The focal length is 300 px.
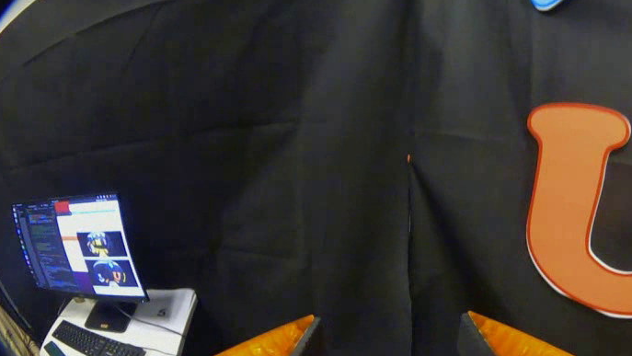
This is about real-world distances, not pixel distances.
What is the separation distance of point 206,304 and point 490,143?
34.67 inches

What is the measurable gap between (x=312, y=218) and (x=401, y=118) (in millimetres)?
315

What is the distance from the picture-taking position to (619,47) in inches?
6.62

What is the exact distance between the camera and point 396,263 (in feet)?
2.110

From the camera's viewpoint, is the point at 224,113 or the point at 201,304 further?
the point at 201,304

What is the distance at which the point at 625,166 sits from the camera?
0.184m

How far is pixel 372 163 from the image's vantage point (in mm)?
611

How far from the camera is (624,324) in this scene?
15.2 centimetres

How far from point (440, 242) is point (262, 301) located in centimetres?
50.9

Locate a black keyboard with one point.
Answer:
(97, 348)

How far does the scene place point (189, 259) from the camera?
2.388ft

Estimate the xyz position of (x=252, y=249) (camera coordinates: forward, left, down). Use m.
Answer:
(0.696, 0.163, 0.194)

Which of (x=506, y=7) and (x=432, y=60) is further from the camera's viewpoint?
(x=432, y=60)

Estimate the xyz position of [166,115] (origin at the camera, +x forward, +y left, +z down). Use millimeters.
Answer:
(621, 365, -166)

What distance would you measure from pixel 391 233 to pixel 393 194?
0.103 metres

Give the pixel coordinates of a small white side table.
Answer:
(156, 312)

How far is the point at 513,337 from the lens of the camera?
82 millimetres

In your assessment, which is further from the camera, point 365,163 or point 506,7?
point 365,163

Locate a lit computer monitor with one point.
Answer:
(77, 245)

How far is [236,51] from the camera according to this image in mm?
582
